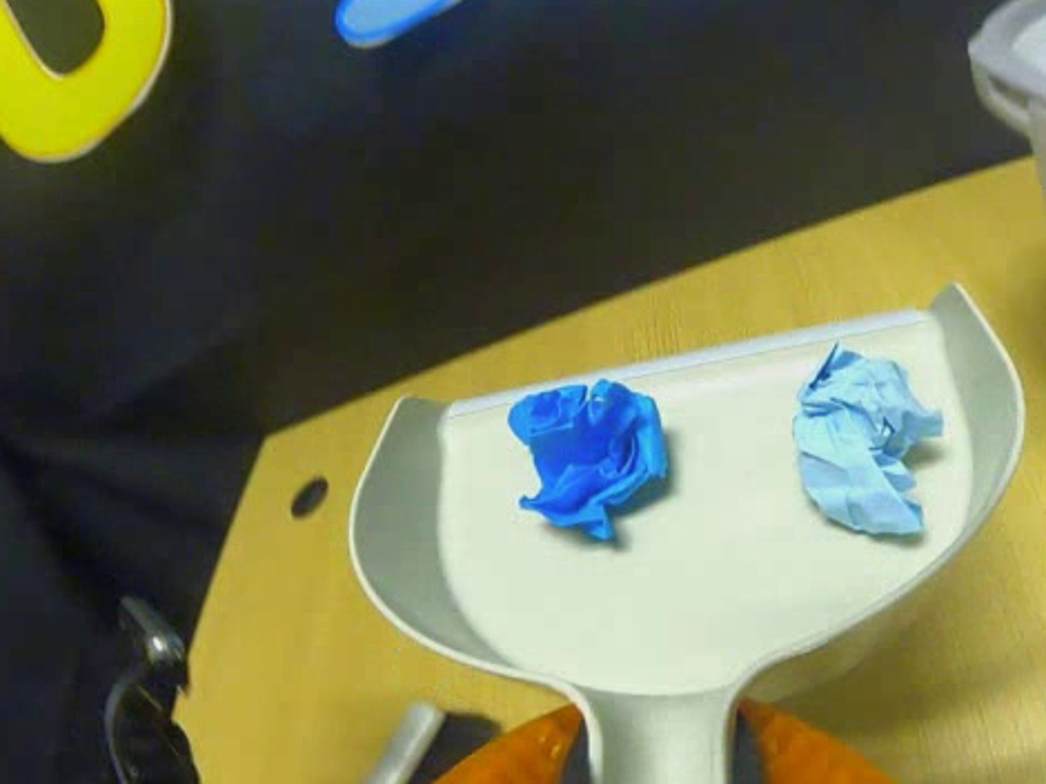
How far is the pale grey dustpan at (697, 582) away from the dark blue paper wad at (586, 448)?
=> Looks like 5.2 centimeters.
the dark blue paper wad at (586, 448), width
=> 3.7 centimeters
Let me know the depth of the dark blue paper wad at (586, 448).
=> Roughly 20.4 centimeters from the viewpoint.
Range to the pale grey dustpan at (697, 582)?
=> Roughly 18.7 centimeters from the viewpoint.
